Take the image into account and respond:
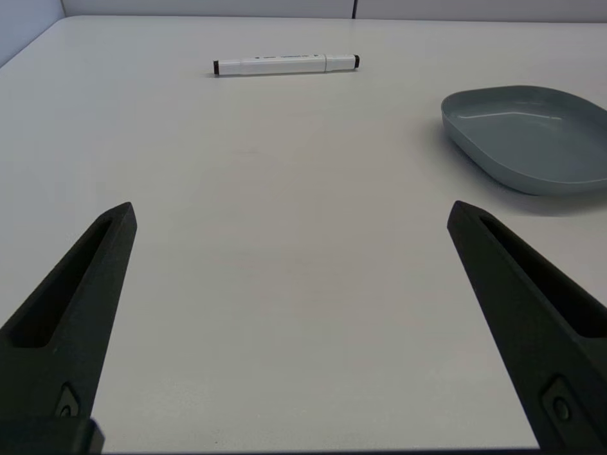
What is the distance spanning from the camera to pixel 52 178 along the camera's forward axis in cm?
28.1

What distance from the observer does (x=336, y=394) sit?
18.1cm

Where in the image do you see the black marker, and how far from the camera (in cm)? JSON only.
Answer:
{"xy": [286, 63], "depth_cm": 42.7}

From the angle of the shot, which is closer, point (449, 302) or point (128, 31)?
point (449, 302)

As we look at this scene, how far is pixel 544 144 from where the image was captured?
346 millimetres

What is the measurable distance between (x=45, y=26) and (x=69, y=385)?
608mm

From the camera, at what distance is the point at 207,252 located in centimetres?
23.9

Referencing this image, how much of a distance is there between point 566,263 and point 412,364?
0.124 meters

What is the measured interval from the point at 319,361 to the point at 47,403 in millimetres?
143

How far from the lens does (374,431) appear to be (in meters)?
0.170

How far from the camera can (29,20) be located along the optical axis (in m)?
0.479

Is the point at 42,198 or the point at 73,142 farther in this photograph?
the point at 73,142

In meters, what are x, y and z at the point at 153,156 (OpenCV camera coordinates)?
(-0.115, -0.054, 0.309)

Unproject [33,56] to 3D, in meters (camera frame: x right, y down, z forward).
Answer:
(-0.310, -0.196, 0.449)

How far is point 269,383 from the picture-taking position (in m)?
0.182

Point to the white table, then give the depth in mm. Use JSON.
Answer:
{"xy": [260, 286], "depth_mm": 222}

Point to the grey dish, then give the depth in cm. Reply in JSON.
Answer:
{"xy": [550, 138], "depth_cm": 35.3}

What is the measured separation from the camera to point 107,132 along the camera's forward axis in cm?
33.1

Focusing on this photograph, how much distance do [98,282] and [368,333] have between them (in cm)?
14.7

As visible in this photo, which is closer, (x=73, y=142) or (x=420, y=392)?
(x=420, y=392)
